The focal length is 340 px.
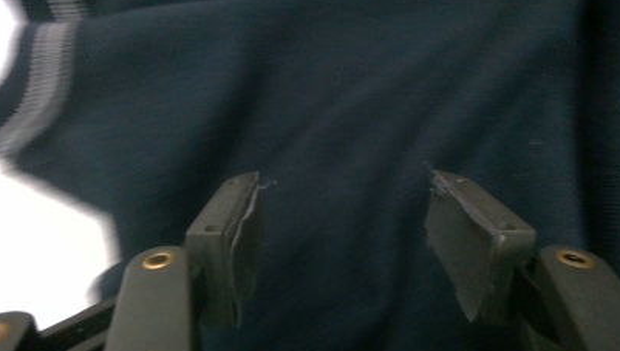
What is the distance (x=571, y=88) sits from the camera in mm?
182

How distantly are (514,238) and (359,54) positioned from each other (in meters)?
0.154

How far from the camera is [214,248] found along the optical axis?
7.2 cm

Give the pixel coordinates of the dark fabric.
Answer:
[340, 107]

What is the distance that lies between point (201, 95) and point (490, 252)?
0.513 feet

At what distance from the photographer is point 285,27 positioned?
0.195 meters

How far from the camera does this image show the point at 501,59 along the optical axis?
187 mm

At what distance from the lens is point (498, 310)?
73 millimetres

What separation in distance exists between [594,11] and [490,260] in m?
0.204

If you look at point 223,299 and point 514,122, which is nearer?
point 223,299

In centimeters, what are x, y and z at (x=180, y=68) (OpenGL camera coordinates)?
(-7.2, 5.9, -18.5)

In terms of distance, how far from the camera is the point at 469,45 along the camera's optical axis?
0.636 ft

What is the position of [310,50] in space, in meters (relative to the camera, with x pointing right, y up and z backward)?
(0.000, 0.074, -0.197)

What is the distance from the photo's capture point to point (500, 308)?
0.073m

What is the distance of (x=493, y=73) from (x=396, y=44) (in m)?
0.057

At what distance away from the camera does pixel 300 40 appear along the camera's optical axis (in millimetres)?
197

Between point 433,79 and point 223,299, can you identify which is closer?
point 223,299
